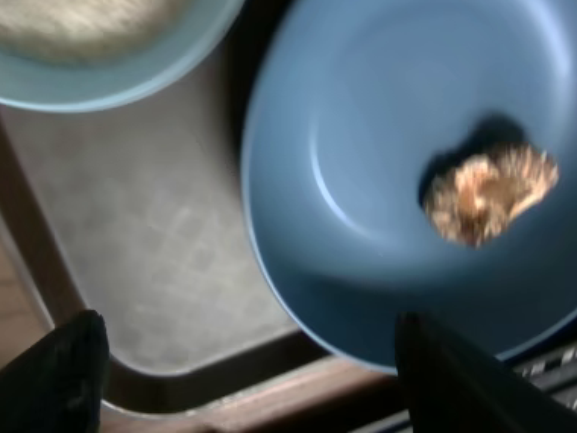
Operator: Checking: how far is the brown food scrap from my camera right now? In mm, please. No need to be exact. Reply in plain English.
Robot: Seen from the camera, the brown food scrap lies at a depth of 230 millimetres.
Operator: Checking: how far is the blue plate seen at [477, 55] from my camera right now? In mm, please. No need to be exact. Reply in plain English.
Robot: Seen from the camera, the blue plate lies at a depth of 230 millimetres.
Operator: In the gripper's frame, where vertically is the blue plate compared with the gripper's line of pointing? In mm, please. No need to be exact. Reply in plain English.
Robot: In the end effector frame, the vertical misalignment between the approach axis and the blue plate is 15 millimetres up.
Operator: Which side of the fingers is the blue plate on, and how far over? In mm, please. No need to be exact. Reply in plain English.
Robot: The lateral shift required before the jaws line up with the blue plate is 105 millimetres to the right.
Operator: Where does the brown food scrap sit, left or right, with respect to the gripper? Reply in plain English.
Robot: With respect to the fingers, the brown food scrap is located on the right.
